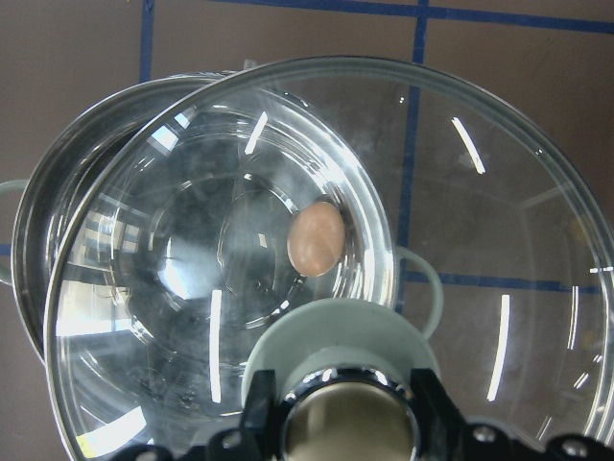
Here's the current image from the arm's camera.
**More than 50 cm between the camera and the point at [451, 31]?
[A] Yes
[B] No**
B

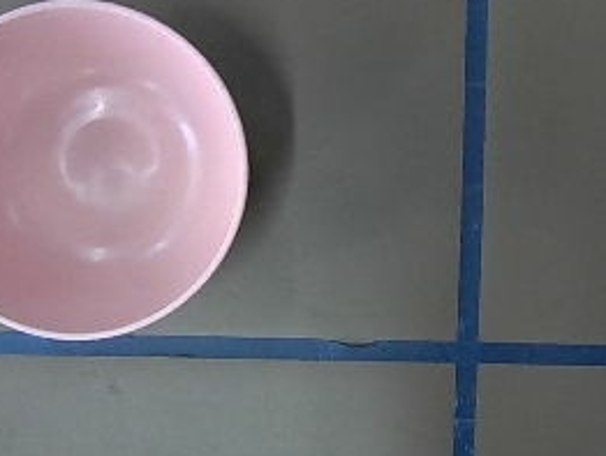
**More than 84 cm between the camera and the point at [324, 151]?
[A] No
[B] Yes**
A

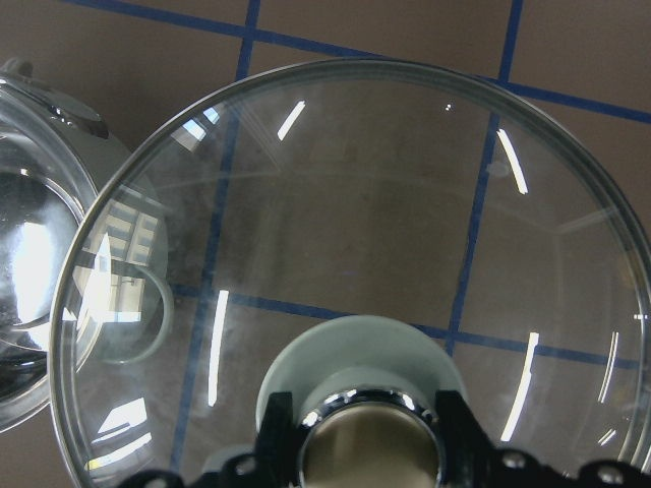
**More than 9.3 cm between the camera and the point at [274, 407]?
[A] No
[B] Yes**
B

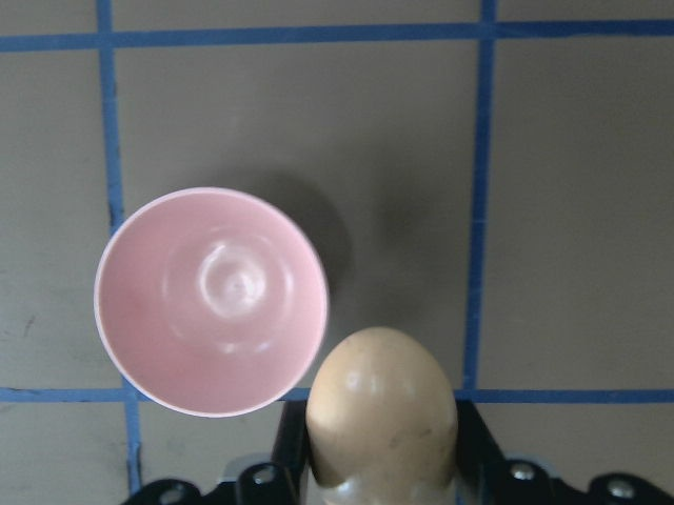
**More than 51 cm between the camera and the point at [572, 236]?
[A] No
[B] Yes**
A

